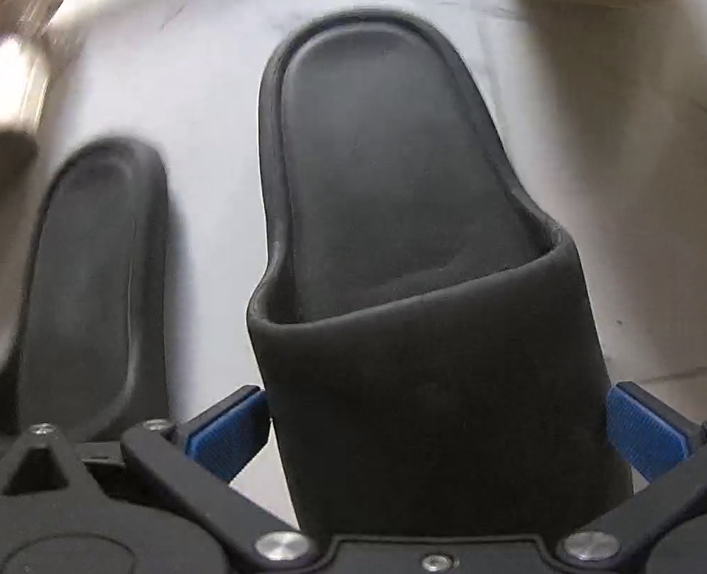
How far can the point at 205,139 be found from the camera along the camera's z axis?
0.897 ft

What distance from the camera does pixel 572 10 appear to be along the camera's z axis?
24.5 centimetres

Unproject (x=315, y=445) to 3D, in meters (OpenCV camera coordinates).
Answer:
(-0.012, 0.044, 0.144)

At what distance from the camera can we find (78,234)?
252 mm

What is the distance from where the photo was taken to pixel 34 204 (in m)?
0.297

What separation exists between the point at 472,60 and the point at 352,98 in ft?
0.227

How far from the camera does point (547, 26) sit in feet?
0.806

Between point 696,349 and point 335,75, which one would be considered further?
point 335,75

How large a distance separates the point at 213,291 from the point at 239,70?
128mm

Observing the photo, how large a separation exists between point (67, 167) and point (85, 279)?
74mm

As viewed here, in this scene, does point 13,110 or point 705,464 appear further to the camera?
point 13,110

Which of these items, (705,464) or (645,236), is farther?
(645,236)

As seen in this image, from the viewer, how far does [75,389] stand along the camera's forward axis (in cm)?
22.5

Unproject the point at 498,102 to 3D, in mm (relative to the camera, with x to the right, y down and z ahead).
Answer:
(68, -90, 240)

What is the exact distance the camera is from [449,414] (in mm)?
138

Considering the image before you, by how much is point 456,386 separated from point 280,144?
14.5 cm

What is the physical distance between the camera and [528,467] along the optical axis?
135mm

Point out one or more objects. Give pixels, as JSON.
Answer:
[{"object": "black moulded foam slide", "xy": [394, 229]}]
